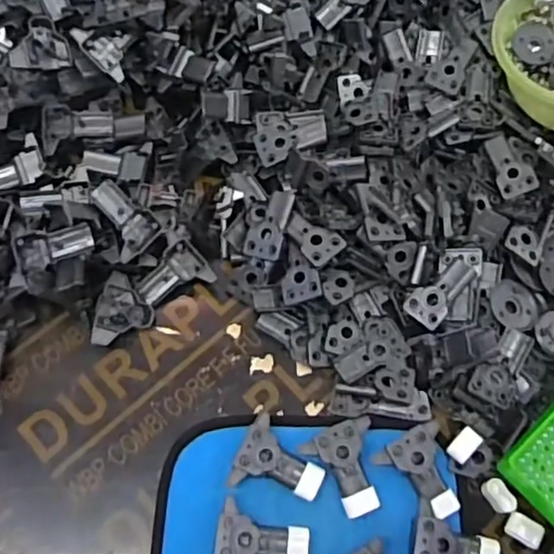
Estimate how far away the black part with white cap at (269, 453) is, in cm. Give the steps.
Opposite edges: (240, 447), (321, 488)
True size ≈ 6.7 cm
Apparent size = sqrt((321 - 240)^2 + (488 - 447)^2) = 91 px
Focal length ≈ 640 px
Distance from the camera = focal length * true size / apparent size = 640 * 6.7 / 91 = 47.1 cm
